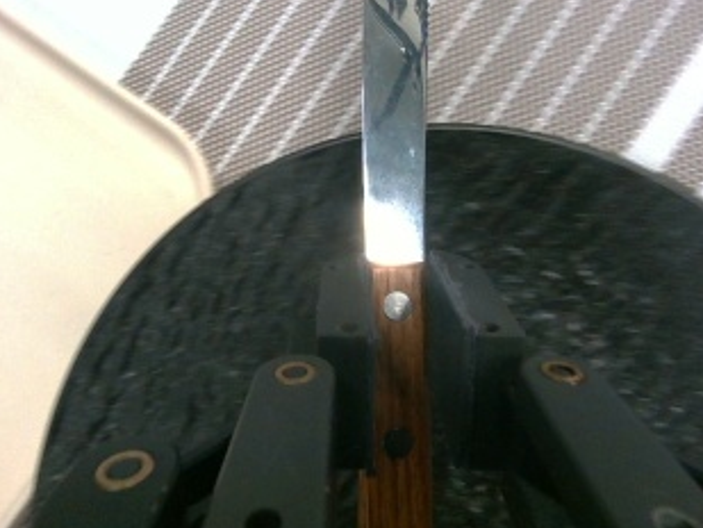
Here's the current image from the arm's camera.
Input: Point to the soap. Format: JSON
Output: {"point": null}
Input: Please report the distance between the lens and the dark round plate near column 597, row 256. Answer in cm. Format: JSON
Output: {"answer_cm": 12.3}
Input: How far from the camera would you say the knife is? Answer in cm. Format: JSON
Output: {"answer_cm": 9.7}
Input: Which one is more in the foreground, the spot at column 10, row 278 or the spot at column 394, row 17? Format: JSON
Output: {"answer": "spot at column 394, row 17"}
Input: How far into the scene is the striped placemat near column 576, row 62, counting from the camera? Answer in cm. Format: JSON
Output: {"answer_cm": 14.8}
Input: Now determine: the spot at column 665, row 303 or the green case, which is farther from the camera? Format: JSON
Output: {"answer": null}
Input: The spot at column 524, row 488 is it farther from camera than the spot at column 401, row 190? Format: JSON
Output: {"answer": false}
